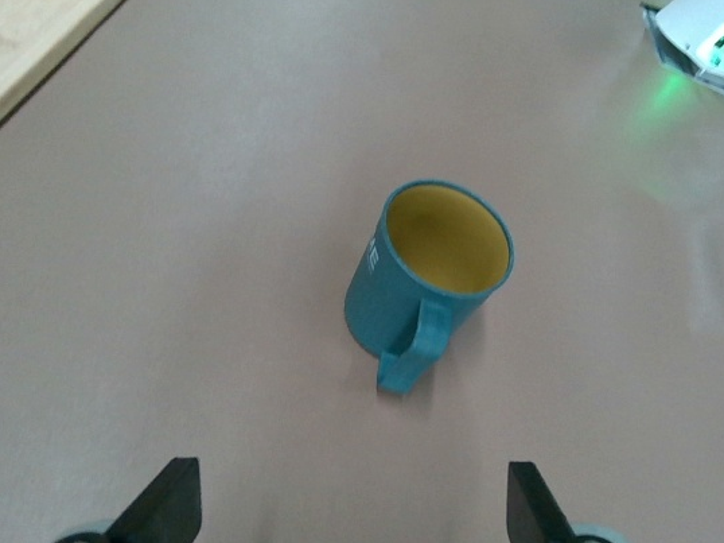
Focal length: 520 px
If I'm looking through this camera, how far away is the cup seen at column 419, row 282? (in metres)
Answer:
0.266 m
Need the farther of the point at column 635, row 353 and the point at column 433, row 94 from the camera.
Answer:
The point at column 433, row 94
Please tell me the depth of the point at column 429, row 329 as seen from the camera. (in metres)
Answer:
0.266 m
